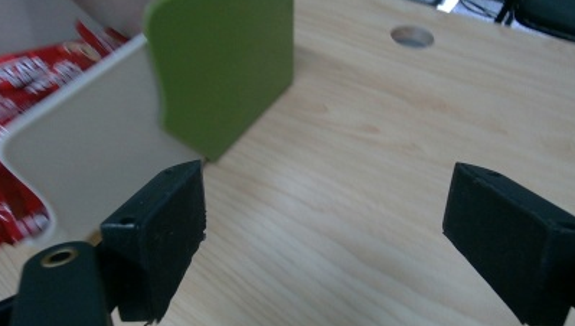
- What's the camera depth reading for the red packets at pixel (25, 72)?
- approximately 191 millimetres
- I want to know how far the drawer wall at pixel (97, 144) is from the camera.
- approximately 155 millimetres
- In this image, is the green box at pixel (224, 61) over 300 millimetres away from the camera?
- nope
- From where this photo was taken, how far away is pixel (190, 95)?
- approximately 191 millimetres
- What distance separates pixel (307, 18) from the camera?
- approximately 390 millimetres
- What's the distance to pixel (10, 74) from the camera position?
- approximately 186 millimetres
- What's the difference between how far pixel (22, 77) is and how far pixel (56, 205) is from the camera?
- approximately 38 millimetres
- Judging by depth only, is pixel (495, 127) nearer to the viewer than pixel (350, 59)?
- yep
